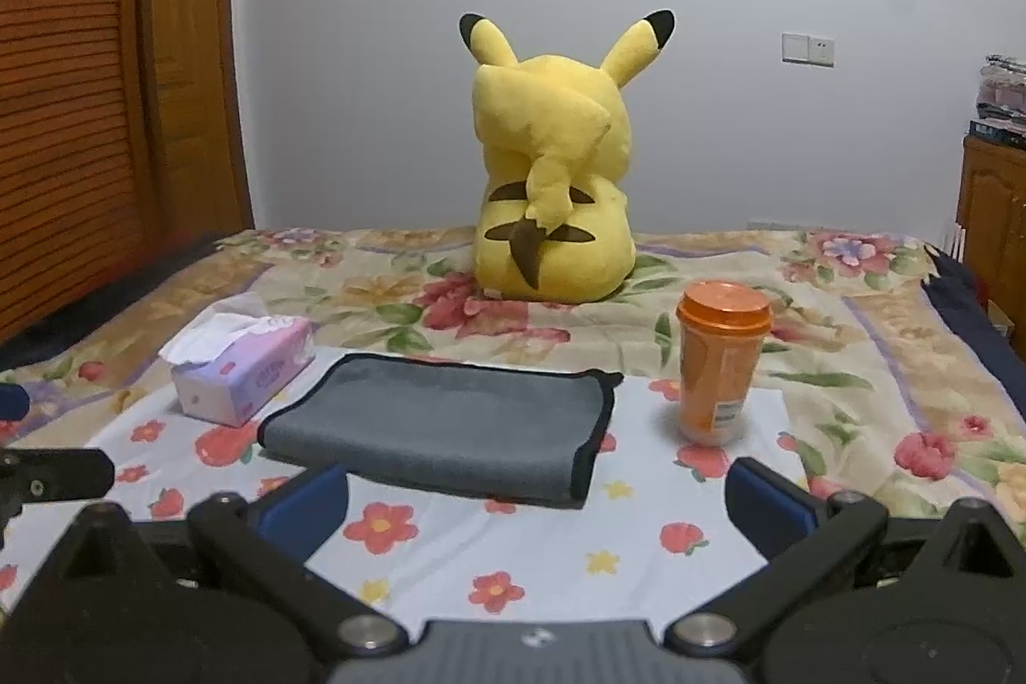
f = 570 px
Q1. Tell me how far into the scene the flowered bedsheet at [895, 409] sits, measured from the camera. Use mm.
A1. 559 millimeters

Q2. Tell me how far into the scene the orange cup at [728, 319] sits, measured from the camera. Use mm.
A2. 447 millimeters

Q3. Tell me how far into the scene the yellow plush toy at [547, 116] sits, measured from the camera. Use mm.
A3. 730 millimeters

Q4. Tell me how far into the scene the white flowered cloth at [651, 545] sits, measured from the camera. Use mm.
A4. 395 millimeters

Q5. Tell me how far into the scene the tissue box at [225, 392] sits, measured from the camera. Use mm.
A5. 508 millimeters

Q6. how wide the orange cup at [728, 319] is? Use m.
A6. 0.067 meters

